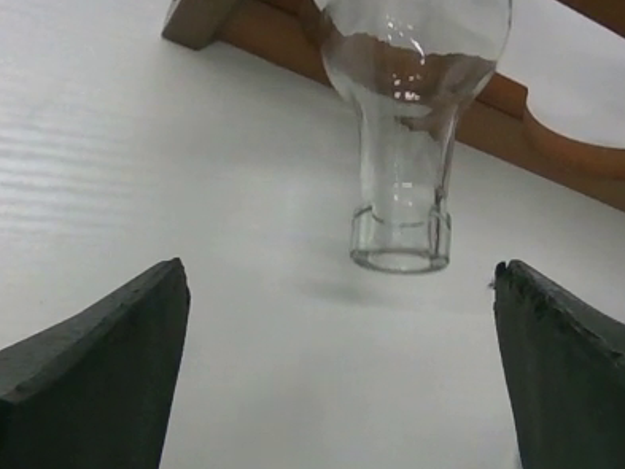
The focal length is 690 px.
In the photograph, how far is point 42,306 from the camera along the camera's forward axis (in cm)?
22.7

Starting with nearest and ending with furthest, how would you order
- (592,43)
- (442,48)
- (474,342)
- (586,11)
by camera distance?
(586,11) < (442,48) < (474,342) < (592,43)

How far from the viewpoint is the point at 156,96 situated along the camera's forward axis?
0.247 m

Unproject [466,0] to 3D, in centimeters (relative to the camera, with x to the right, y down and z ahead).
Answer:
(4.8, -7.2, 20.6)

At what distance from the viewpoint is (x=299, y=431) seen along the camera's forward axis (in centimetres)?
25.8

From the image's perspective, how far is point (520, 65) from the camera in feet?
1.023

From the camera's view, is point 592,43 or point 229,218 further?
point 592,43

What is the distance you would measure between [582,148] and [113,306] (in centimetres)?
24.0

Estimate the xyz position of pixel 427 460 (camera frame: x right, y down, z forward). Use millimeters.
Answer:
(46, 90, 278)

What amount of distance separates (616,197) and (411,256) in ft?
0.501

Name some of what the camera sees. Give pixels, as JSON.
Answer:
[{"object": "clear glass bottle", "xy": [403, 115]}]

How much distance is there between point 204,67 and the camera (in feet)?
0.832

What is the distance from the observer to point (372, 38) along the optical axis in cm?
20.9

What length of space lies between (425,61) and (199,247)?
0.103 m

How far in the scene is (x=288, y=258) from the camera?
26.1cm

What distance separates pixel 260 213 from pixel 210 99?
4.6 cm

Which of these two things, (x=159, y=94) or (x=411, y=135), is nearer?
(x=411, y=135)

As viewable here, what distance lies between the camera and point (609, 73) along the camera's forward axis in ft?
1.097
